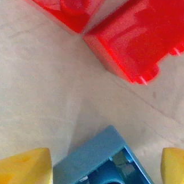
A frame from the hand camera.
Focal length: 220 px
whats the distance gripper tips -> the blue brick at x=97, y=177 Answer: 12 mm
